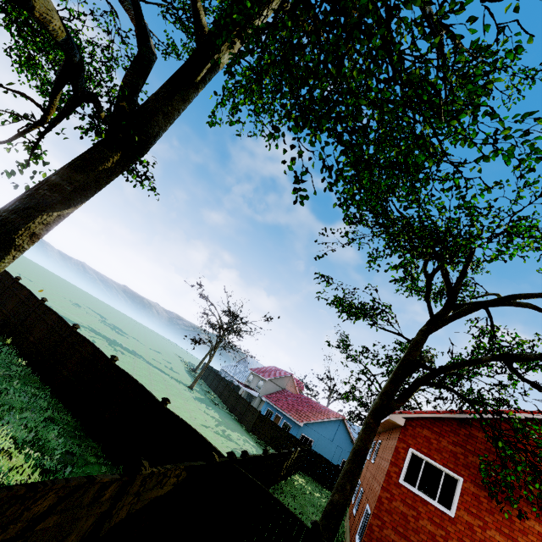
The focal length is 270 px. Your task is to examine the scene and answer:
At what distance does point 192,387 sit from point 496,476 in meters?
32.4

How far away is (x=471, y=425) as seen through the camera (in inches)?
456

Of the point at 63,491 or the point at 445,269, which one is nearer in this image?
the point at 63,491

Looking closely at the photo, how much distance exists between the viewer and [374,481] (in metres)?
13.6

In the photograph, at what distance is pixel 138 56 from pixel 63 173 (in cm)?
353

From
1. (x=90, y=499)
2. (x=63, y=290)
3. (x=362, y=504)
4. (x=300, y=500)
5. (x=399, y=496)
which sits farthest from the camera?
(x=63, y=290)

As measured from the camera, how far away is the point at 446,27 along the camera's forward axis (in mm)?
3492

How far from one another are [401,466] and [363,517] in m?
3.65

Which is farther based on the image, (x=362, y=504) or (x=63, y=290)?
(x=63, y=290)

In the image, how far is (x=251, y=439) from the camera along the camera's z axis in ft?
90.3

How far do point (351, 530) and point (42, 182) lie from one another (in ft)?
66.4

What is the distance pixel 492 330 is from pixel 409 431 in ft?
19.0

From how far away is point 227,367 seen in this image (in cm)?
7288

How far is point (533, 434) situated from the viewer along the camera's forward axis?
9.83 m

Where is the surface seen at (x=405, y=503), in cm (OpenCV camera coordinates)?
(535, 927, 1080)

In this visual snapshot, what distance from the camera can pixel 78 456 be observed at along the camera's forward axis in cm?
862

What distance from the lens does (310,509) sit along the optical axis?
17.1 metres

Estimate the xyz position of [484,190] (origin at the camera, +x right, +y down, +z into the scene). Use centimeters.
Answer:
(692, -262, 877)

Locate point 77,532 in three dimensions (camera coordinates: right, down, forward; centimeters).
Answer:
(-292, 394, 409)

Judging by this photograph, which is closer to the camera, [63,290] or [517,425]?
[517,425]

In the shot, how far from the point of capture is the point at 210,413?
27266mm

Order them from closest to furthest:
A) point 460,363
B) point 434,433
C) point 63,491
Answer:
1. point 63,491
2. point 460,363
3. point 434,433

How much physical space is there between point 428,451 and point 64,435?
14005mm
